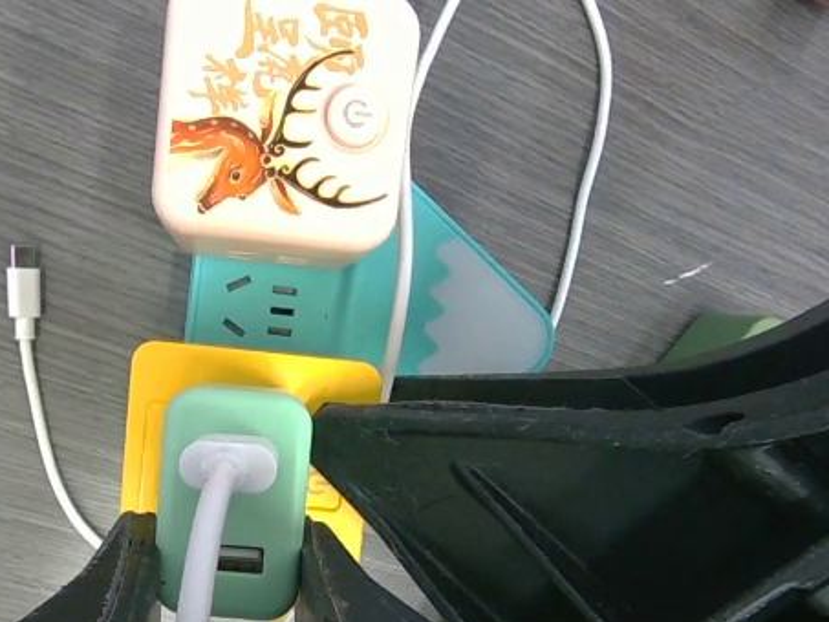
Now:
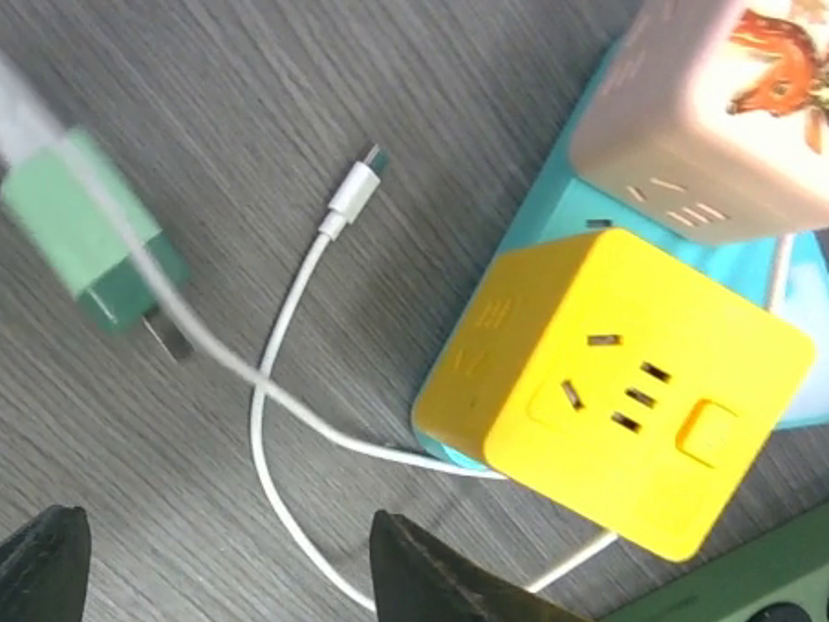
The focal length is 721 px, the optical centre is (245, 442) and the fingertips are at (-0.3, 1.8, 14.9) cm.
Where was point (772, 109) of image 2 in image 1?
[238, 194]
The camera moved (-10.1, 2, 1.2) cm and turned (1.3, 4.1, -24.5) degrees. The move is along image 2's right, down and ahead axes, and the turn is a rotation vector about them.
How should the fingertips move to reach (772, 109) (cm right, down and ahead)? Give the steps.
Match in image 1: (238, 194)
Lens distortion: small
With the camera's turn undone = (238, 194) rotated by (-1.3, -4.1, 24.5) degrees = (287, 221)
Parallax in x = 287 - 772 = -485 px
Pixels from centre = 287 - 245 = 42 px
Depth = (focal length * move right - pixels from centre * move ahead) / parallax = (721 * (-10.1) - 42 * 1.2) / (-485) = (-7282.1 - 50.4) / (-485) = -7332.5 / (-485) = 15.1 cm
Right of the camera ≈ 11.2 cm
Down from the camera ≈ -7.1 cm
Offset = (right, down, depth) - fingertips = (11.2, -7.1, 15.1) - (-0.3, 1.8, 14.9) = (11.5, -8.9, 0.2) cm
Is that point where the fingertips would close? no
